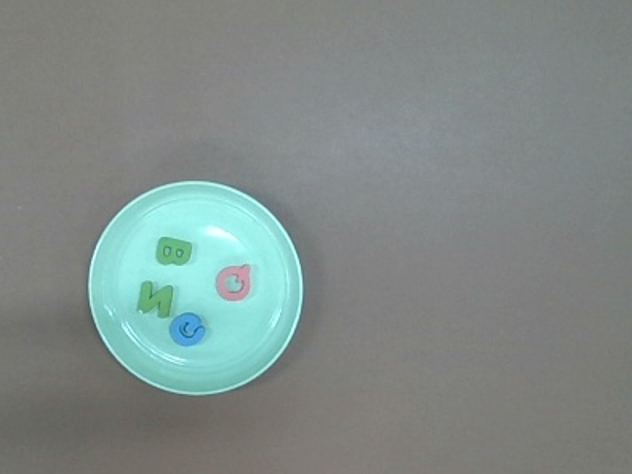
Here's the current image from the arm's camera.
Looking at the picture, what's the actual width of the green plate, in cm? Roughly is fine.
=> 20
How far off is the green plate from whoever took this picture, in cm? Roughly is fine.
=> 59
